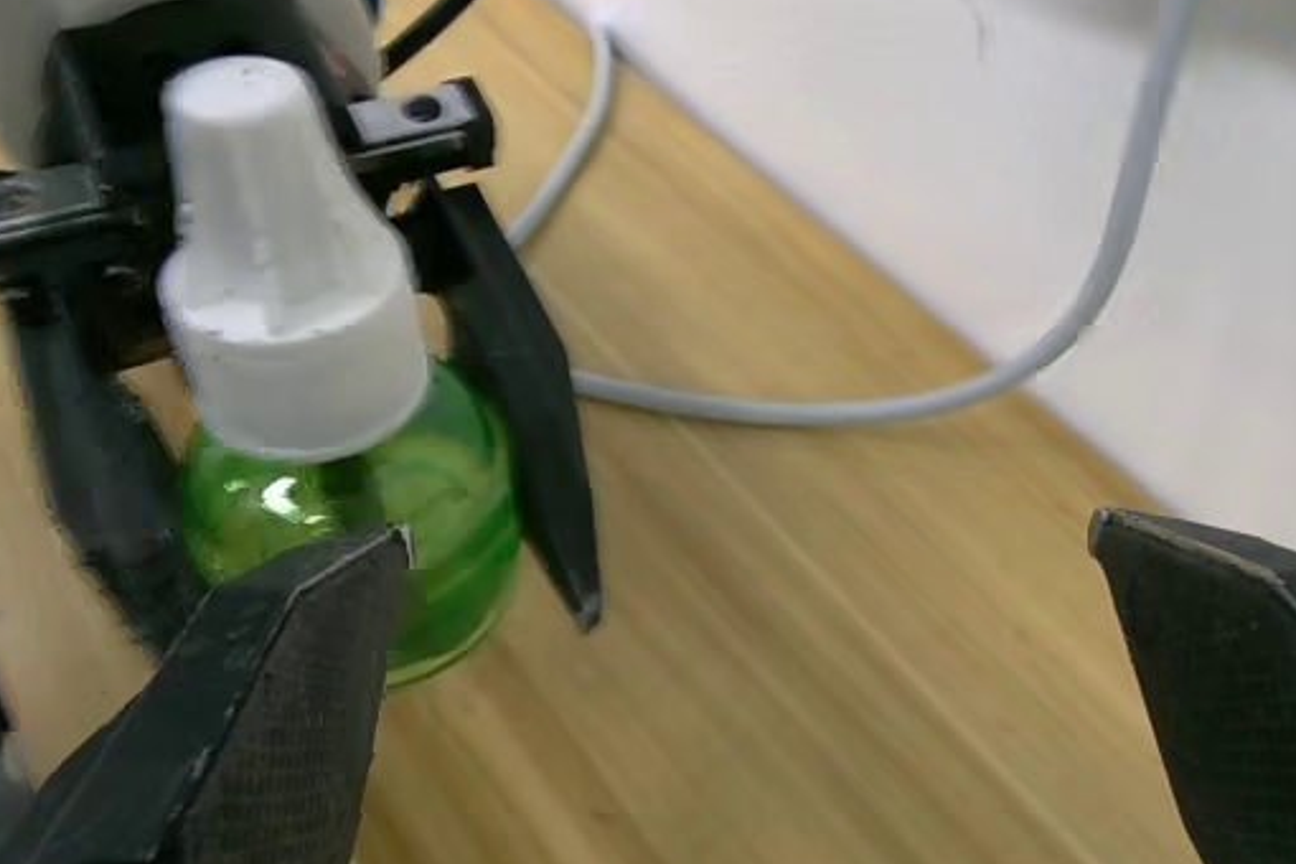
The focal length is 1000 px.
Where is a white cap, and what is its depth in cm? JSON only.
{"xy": [283, 288], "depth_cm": 10.7}
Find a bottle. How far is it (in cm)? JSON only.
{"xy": [334, 428], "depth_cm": 11.5}
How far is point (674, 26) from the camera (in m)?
0.398
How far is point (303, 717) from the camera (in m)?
0.075
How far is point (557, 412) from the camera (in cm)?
15.0
